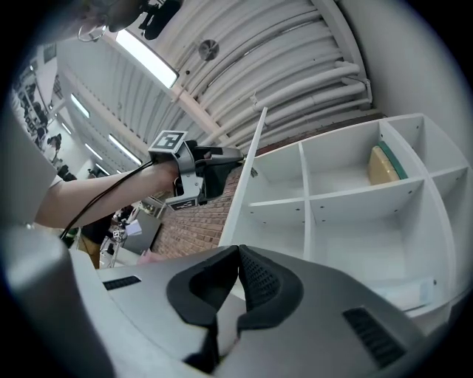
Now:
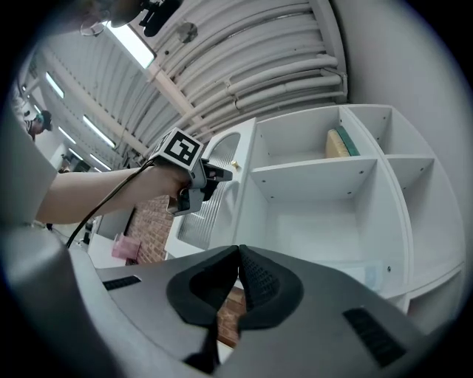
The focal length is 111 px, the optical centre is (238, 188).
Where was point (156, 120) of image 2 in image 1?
hidden
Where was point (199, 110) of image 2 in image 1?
[227, 129]
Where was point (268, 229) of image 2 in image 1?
[319, 253]
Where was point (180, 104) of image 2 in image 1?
[206, 123]
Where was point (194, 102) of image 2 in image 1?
[219, 120]
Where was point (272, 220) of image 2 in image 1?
[322, 244]
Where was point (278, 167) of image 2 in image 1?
[340, 194]
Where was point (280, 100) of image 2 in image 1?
[308, 113]
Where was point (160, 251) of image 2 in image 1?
hidden
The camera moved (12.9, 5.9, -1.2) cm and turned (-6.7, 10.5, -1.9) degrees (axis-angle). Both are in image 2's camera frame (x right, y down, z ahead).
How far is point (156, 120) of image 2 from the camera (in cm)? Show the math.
In image 1: hidden, so can't triangulate
Estimated depth: about 175.6 cm
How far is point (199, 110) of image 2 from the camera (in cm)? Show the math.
In image 1: (227, 129)
Lens distortion: too large to triangulate
Estimated depth: about 113.0 cm
